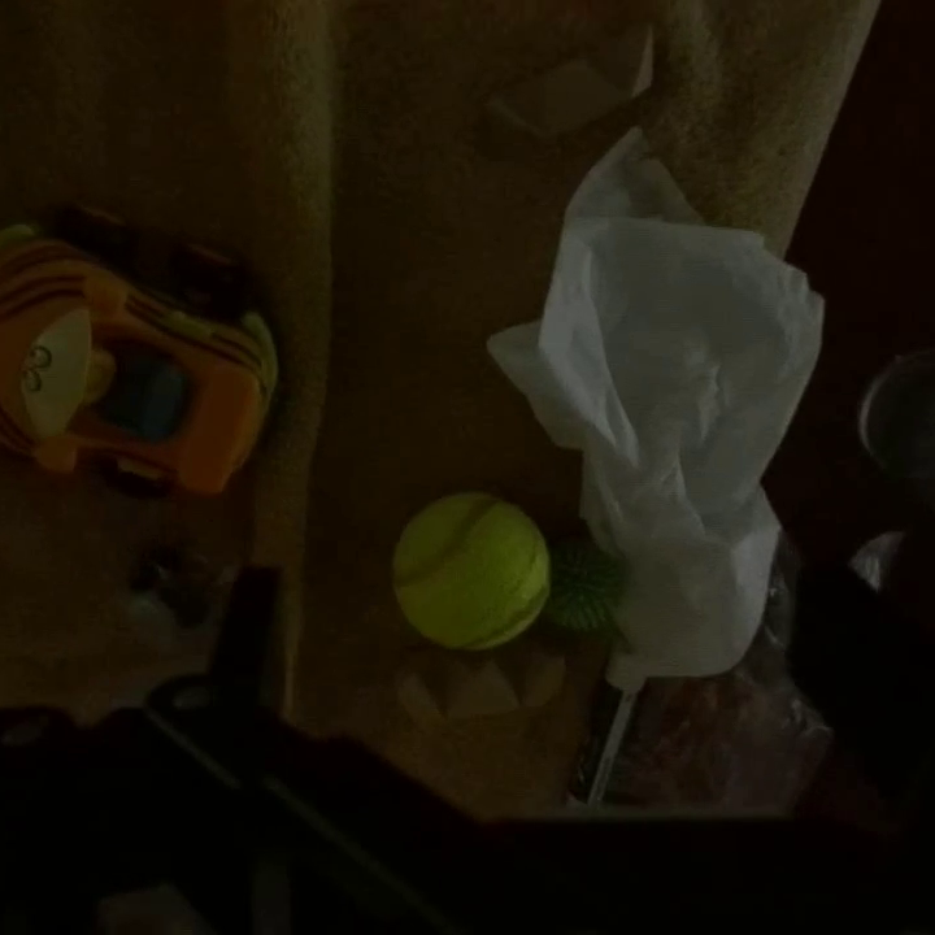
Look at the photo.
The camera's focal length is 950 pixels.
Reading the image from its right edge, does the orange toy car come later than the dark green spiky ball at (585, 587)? Yes
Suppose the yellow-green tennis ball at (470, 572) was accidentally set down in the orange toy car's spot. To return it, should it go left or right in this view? Right
